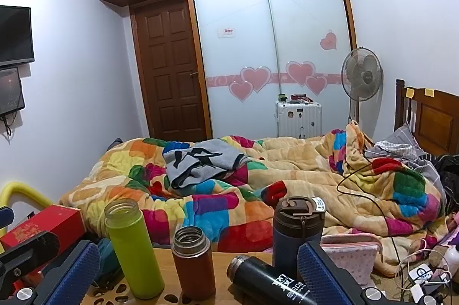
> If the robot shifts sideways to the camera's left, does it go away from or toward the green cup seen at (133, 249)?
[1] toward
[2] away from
1
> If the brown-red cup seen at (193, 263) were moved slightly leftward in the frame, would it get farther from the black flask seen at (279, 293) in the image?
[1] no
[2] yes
2
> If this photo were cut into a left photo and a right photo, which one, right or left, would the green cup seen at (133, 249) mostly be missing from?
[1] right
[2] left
1
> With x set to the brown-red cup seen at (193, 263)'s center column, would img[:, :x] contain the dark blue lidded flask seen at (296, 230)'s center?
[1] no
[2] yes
1
